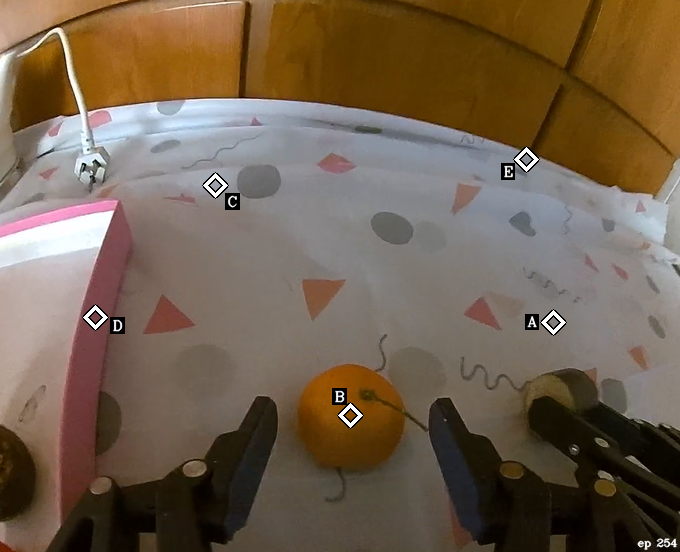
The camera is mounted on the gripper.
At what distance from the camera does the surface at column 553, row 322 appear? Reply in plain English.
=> Its depth is about 0.203 metres.
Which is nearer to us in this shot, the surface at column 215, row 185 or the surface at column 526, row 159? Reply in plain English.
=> That's the surface at column 215, row 185.
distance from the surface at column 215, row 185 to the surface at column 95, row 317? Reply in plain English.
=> Looks like 0.130 metres.
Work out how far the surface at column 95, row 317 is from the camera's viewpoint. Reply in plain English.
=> Looks like 0.116 metres.
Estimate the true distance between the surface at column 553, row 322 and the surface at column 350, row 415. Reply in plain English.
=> Around 0.177 metres, point to point.
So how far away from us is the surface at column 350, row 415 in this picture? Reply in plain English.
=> That's 0.109 metres.
